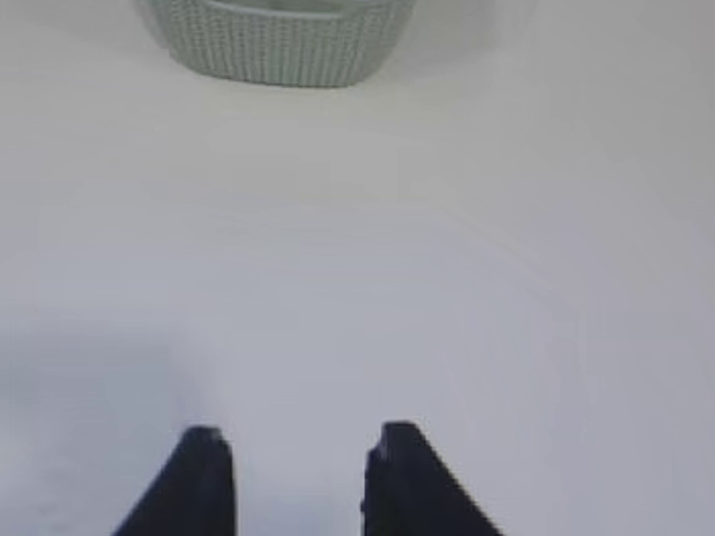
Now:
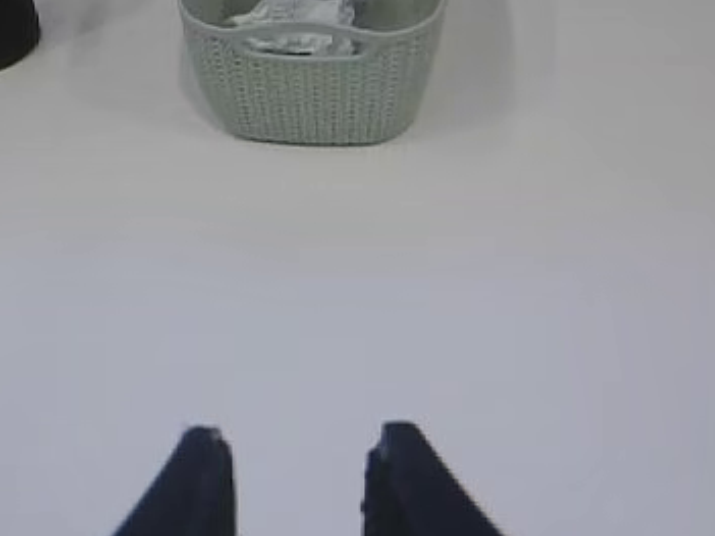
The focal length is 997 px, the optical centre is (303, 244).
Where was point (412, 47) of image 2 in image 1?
[393, 7]
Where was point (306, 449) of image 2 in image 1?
[262, 451]
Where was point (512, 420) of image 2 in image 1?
[469, 425]
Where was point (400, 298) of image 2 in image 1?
[363, 279]
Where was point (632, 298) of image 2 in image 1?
[598, 289]
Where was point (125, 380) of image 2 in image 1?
[75, 366]
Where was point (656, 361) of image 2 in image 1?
[616, 362]
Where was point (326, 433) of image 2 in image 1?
[283, 433]
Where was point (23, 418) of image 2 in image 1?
out of view
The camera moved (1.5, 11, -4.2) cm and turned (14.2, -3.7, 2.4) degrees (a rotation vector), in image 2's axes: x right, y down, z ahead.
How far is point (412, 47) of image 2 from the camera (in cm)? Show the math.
Match in image 1: (393, 7)
Lens distortion: small
Corrected for the turn = (393, 7) rotated by (-14.2, 3.7, -2.4) degrees = (451, 253)
Shift in y = 253 − 47 = 206 px
Pixels from centre = 253 − 244 = 9 px
Depth = (focal length × move down − pixels from centre × move ahead) ÷ shift = (997 × 11 − 9 × (-4.2)) ÷ 206 = (10967 − (-37.8)) ÷ 206 = 11004.8 ÷ 206 = 53.4 cm
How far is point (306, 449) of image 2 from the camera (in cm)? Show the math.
Match in image 1: (262, 451)
Lens distortion: small
Corrected for the turn = (262, 451) rotated by (-14.2, 3.7, -2.4) degrees = (341, 729)
Shift in y = 729 − 449 = 280 px
Pixels from centre = 729 − 244 = 485 px
Depth = (focal length × move down − pixels from centre × move ahead) ÷ shift = (997 × 11 − 485 × (-4.2)) ÷ 280 = (10967 − (-2037)) ÷ 280 = 13004 ÷ 280 = 46.4 cm
